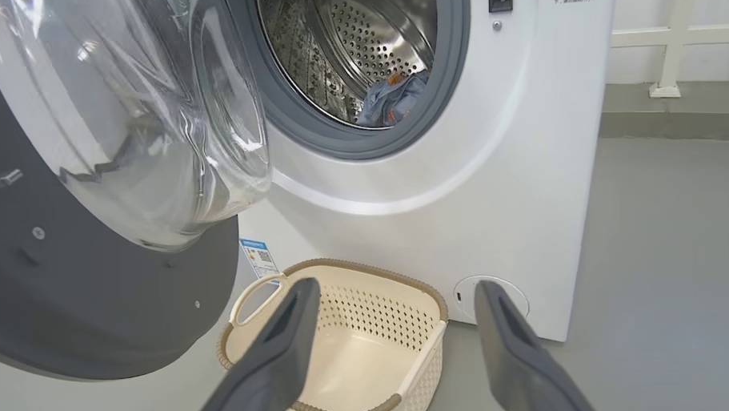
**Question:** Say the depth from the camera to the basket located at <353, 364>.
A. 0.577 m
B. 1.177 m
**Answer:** A

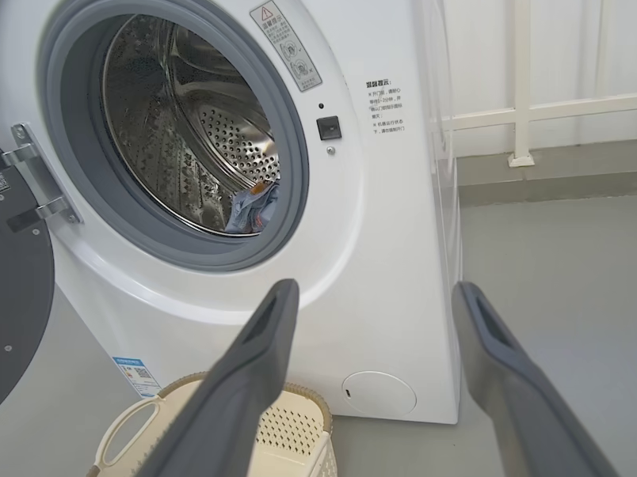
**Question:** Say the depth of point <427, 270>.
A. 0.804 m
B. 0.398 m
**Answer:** B

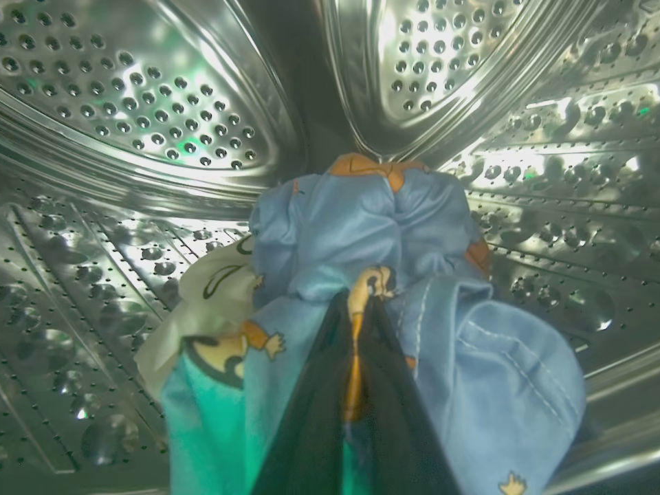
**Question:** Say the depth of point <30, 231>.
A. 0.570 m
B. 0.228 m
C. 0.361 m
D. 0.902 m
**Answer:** B

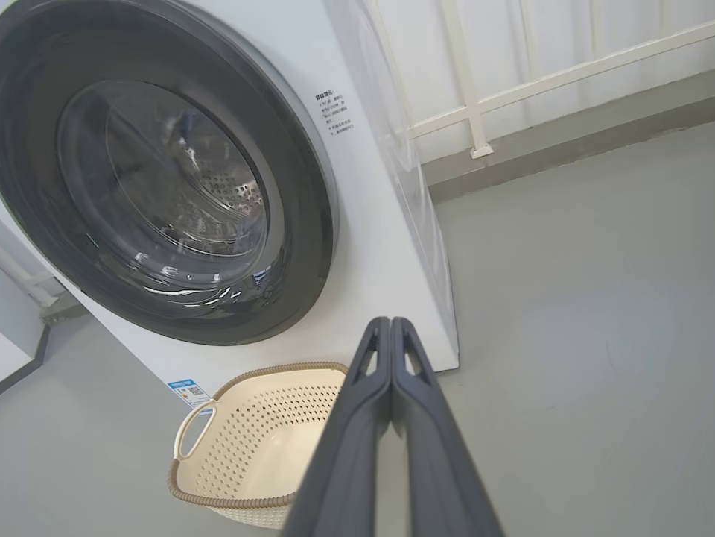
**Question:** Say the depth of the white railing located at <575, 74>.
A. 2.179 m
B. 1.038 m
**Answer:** B

